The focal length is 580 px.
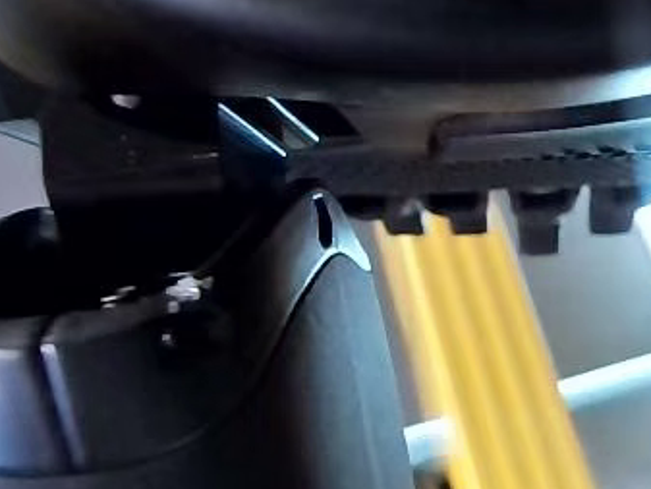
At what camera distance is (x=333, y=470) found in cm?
6.6

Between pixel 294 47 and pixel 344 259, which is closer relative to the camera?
pixel 294 47

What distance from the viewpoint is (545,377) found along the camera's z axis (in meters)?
0.21

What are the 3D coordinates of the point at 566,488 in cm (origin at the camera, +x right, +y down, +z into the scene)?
(8.6, 8.8, 19.3)

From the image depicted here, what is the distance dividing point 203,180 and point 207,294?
21mm

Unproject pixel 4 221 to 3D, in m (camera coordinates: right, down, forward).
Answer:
(-0.035, -0.002, 0.073)

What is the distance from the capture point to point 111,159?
7.0 cm

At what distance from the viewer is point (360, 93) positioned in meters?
0.06

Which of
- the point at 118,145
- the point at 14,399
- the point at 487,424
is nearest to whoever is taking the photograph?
the point at 14,399

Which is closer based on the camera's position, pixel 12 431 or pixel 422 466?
pixel 12 431

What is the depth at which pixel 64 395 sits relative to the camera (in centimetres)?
4.9

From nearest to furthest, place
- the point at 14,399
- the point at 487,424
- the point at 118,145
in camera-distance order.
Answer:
the point at 14,399, the point at 118,145, the point at 487,424

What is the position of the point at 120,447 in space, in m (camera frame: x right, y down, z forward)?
(-0.016, 0.017, 0.050)

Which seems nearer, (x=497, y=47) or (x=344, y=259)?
(x=497, y=47)

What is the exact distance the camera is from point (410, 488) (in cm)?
9.7

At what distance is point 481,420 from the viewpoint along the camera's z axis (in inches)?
7.98

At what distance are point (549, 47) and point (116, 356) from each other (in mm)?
46

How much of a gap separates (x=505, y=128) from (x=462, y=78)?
0.02 m

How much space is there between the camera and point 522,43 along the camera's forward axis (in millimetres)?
54

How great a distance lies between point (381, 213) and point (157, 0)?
0.223ft

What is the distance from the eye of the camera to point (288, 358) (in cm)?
6.1

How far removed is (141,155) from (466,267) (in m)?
0.17

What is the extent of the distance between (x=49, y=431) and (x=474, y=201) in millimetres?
80
